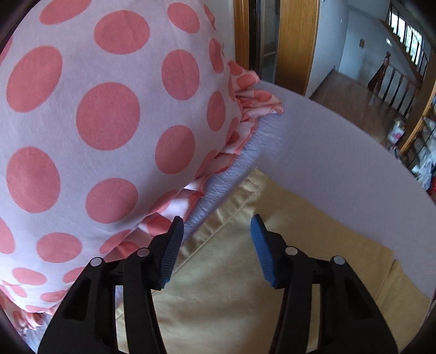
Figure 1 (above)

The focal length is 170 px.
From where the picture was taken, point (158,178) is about 0.078 m away.
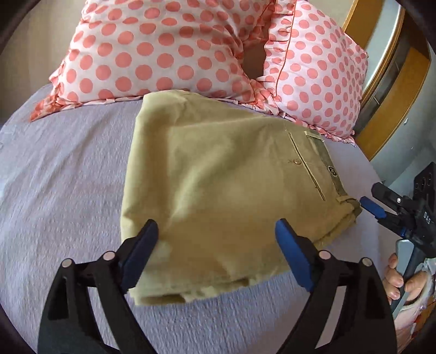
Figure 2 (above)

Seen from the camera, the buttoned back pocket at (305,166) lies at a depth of 0.223 m.
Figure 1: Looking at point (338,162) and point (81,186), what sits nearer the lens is point (81,186).
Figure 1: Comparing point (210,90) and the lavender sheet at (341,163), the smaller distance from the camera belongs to point (210,90).
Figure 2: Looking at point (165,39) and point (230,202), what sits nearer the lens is point (230,202).
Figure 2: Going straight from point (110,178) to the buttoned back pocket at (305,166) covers 0.253 m.
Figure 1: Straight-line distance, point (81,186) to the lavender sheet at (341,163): 0.202 m.
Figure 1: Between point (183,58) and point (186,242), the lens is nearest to point (183,58).
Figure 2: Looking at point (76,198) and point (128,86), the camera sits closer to point (76,198).
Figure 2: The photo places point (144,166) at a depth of 0.142 m.
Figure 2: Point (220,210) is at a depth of 0.146 m.
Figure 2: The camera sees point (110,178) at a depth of 0.151 m.
